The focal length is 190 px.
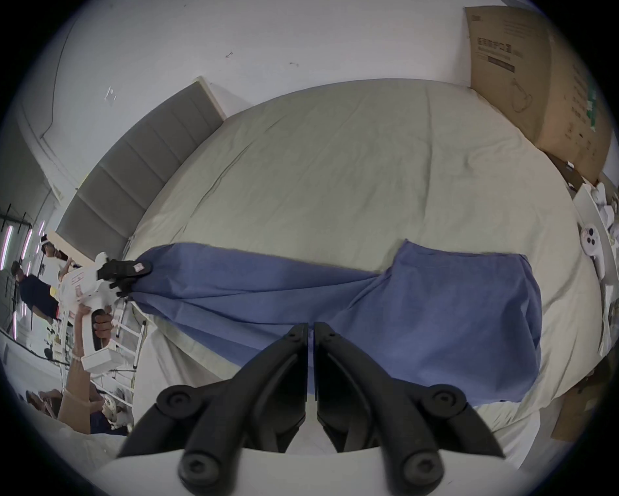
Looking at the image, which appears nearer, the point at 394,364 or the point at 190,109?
the point at 394,364

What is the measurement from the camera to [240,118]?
0.806 m

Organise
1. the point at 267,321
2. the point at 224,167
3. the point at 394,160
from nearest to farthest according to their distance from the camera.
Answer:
the point at 267,321 < the point at 394,160 < the point at 224,167

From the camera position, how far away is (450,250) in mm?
186

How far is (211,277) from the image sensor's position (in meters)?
0.271

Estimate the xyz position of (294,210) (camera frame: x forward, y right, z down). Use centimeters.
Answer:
(29.6, -2.4, -6.1)

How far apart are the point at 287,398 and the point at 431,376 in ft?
0.488

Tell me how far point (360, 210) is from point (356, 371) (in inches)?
8.96

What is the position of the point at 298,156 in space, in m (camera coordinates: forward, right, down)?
(0.377, -0.025, -0.200)

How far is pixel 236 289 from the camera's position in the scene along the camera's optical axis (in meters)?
0.247

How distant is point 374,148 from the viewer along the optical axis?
0.319 m

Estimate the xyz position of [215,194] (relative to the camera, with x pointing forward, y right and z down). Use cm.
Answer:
(41.3, -23.3, -13.2)

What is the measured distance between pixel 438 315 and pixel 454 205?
0.540ft

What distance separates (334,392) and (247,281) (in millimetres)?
206

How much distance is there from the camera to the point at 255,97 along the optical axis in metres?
0.862

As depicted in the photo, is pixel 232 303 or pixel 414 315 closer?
pixel 414 315

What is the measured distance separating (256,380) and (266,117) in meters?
0.843

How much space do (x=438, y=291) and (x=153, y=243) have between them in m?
0.659

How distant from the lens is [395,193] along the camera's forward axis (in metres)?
0.252

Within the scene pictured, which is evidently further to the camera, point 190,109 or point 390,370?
point 190,109

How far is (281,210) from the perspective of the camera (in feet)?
1.002

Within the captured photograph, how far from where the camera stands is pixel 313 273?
0.739 feet

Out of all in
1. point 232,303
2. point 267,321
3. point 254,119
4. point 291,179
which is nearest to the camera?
point 267,321
